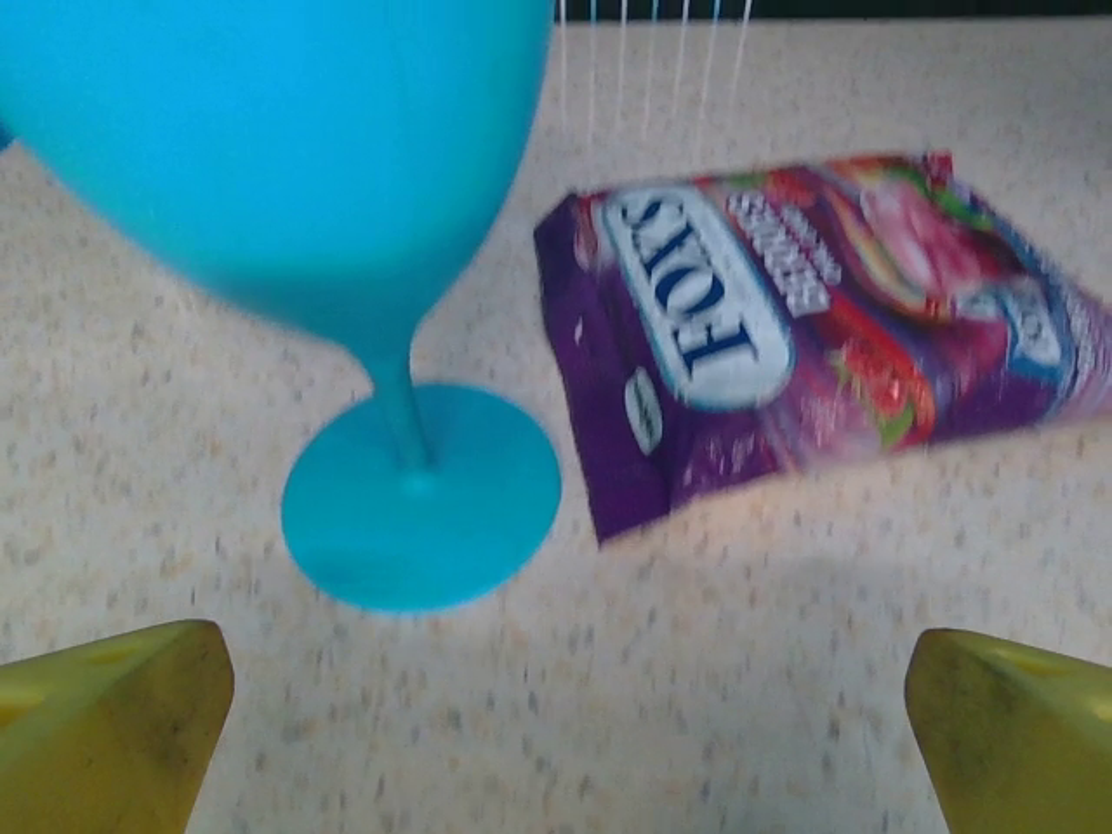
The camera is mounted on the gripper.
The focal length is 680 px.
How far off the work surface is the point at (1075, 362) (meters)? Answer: 0.023
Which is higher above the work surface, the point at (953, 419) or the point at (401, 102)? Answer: point at (401, 102)
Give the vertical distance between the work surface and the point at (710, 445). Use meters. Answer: 0.017
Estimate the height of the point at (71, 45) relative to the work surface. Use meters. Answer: 0.128
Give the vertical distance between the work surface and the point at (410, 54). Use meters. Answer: 0.122
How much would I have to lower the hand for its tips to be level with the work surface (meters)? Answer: 0.058
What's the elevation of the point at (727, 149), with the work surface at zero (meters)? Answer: 0.000
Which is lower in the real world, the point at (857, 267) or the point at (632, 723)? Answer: point at (632, 723)
